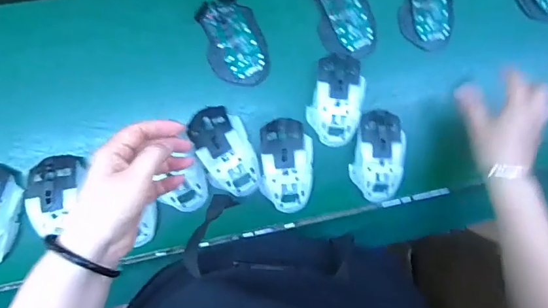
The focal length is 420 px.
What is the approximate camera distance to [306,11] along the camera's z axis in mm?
592

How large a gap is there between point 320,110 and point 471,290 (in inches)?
22.29

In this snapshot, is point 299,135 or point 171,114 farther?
point 171,114

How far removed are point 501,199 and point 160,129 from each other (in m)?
0.366

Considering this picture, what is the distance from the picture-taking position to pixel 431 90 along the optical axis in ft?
1.814

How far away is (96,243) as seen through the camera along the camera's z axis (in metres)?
0.331

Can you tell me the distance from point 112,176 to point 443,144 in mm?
425

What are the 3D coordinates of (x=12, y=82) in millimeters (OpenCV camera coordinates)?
(-375, -106, 644)

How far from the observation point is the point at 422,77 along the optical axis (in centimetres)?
55.0

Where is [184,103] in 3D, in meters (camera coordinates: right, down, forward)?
(-0.146, -0.085, 0.710)

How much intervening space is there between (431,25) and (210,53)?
0.293 m

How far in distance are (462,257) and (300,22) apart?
590 mm

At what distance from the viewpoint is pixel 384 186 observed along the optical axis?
533mm

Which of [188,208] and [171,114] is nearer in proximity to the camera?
[188,208]

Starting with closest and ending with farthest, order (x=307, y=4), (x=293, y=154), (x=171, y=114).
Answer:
(x=293, y=154) < (x=307, y=4) < (x=171, y=114)

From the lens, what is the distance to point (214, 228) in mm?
561

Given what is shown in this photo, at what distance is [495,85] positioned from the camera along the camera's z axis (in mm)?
547

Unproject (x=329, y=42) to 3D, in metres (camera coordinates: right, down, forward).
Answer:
(0.075, -0.151, 0.551)

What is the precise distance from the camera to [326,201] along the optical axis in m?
0.553

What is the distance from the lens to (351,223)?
578mm

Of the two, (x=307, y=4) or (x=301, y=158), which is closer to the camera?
(x=301, y=158)

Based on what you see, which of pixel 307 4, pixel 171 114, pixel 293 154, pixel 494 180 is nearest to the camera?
pixel 494 180

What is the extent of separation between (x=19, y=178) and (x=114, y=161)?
25.1cm
